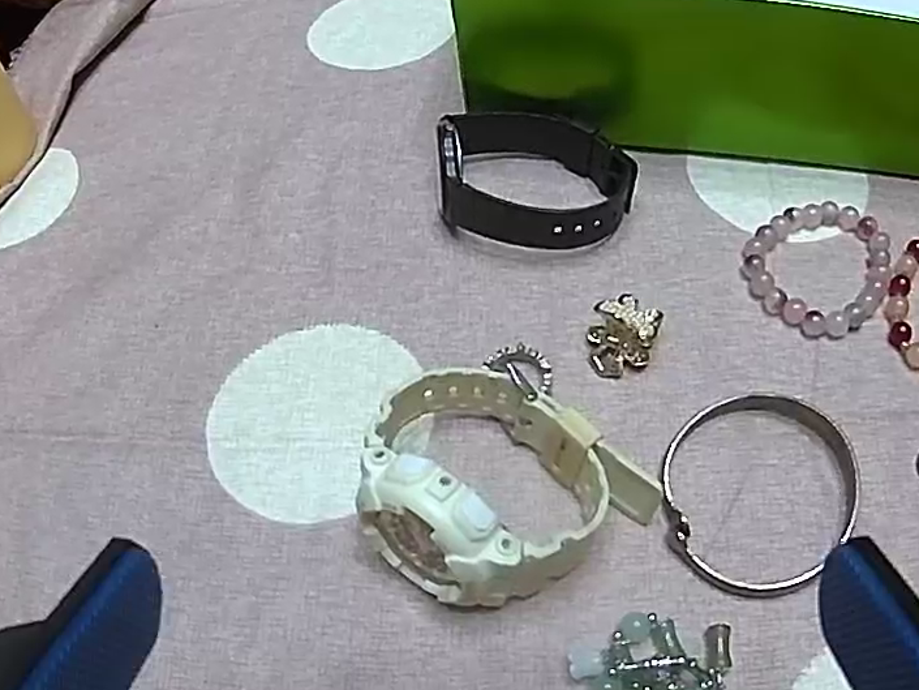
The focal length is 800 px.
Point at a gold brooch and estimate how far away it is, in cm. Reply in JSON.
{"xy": [627, 333], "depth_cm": 23.8}
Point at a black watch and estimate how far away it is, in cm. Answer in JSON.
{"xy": [533, 180], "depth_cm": 29.4}
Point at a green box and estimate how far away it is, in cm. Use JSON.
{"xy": [801, 102], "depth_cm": 26.5}
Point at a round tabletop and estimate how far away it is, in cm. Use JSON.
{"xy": [71, 324], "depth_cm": 26.8}
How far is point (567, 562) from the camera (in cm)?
19.8
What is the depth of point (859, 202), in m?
0.279
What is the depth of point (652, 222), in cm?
27.9
